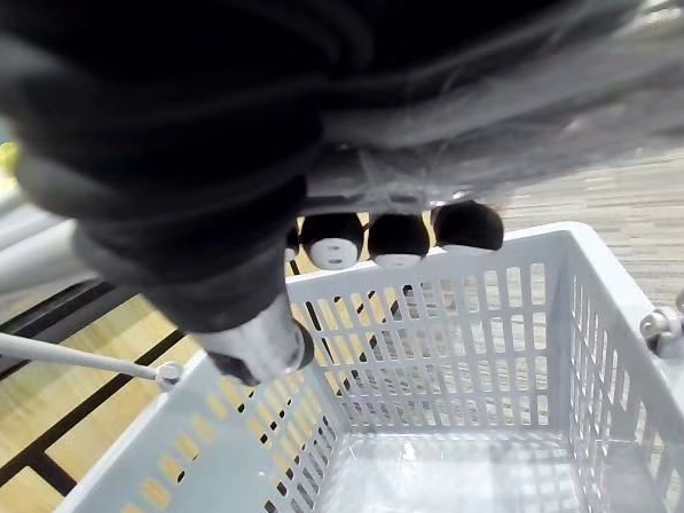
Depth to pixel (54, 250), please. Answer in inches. The camera is 2.7 in from pixel (54, 250).
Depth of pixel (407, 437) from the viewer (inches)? It's about 13.8 in away.
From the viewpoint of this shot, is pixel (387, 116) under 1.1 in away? no
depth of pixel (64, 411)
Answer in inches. Around 16.1 in.
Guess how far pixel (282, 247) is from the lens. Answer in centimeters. It's 6.9 cm away.
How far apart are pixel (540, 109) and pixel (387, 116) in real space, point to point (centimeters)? ~2.6 cm
